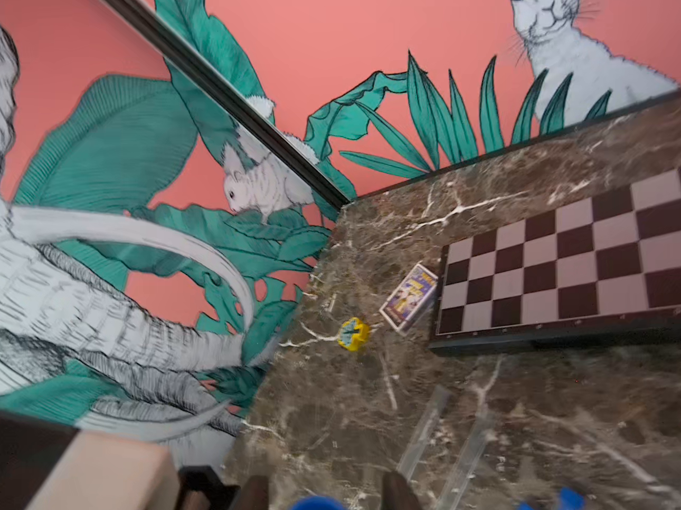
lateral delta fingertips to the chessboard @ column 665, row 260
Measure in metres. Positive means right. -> 0.275
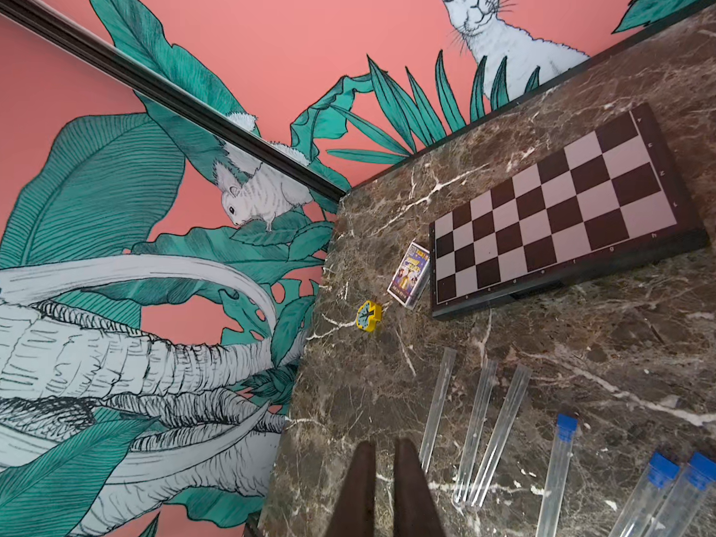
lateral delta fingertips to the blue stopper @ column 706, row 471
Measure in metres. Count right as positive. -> 0.223
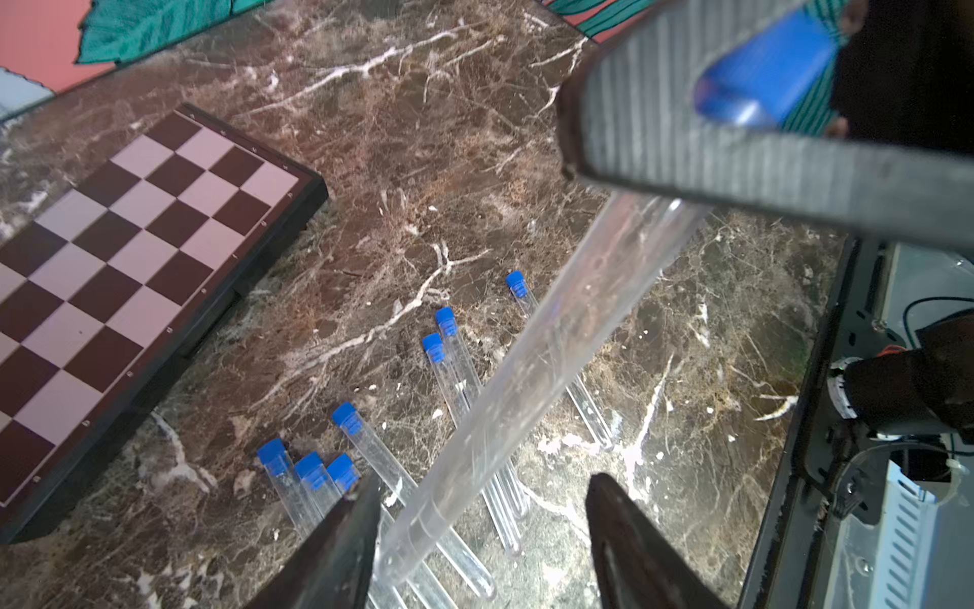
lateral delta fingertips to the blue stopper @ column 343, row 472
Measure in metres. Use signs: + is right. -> -0.094
